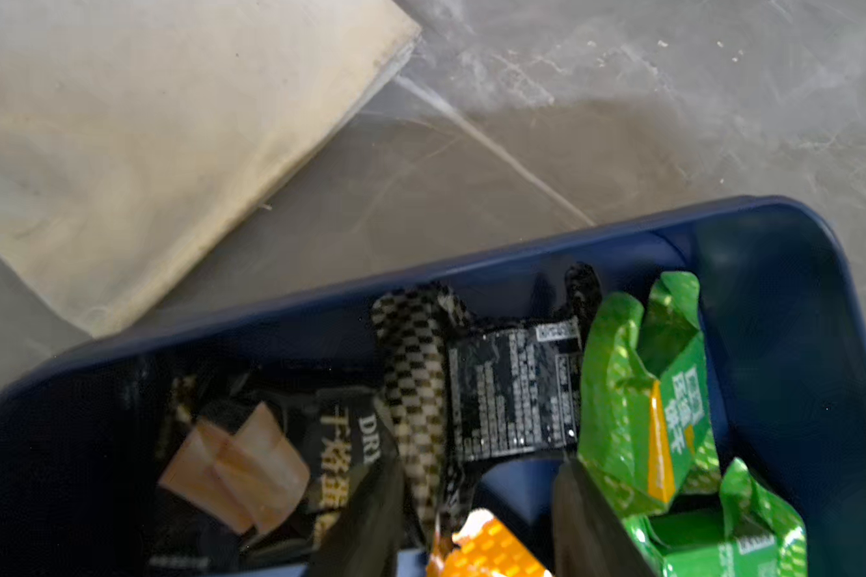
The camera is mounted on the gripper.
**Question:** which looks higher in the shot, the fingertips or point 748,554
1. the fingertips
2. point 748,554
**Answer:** 1.

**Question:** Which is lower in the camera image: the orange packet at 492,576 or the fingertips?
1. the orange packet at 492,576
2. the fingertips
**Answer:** 1.

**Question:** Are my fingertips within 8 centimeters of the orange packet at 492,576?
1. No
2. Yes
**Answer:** 2.

